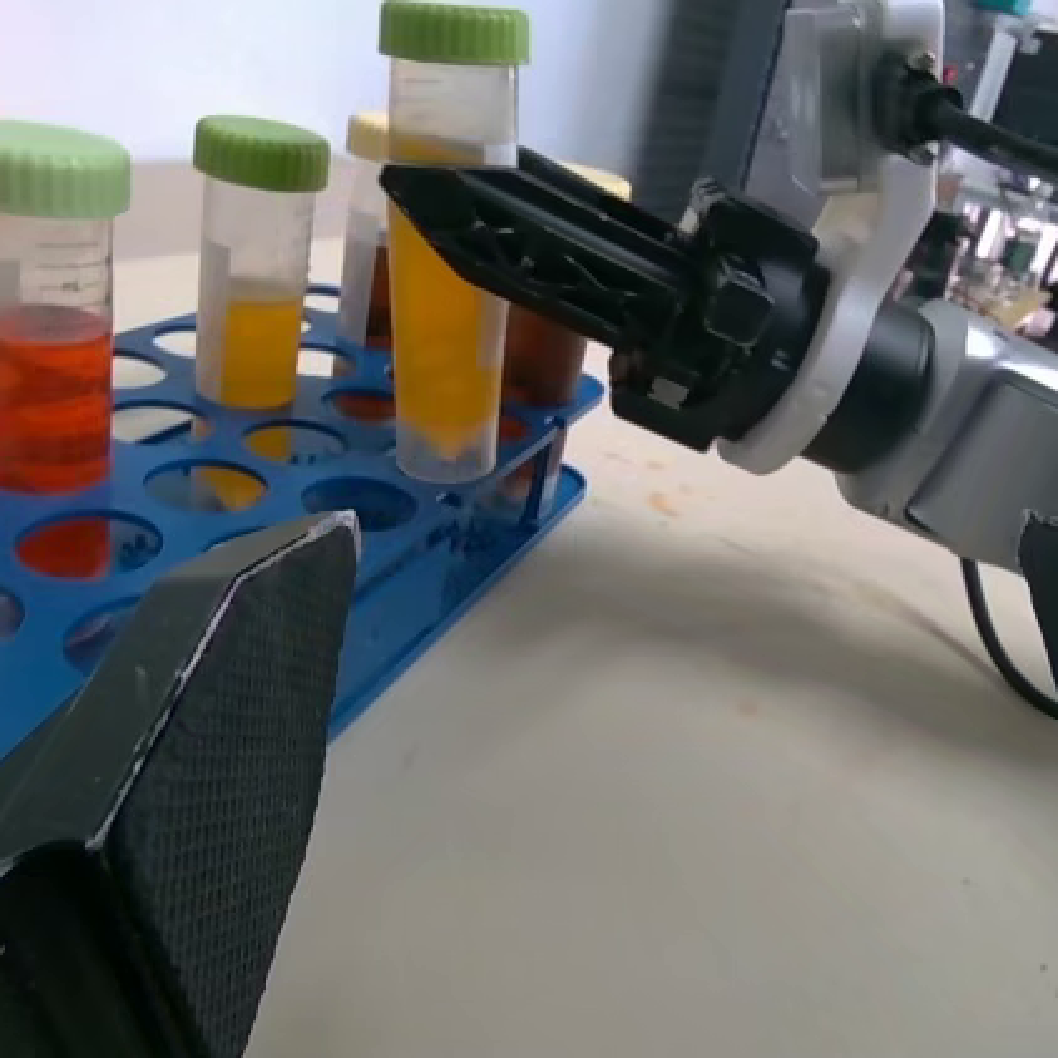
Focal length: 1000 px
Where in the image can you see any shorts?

Not in this picture.

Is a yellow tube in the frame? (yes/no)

Yes.

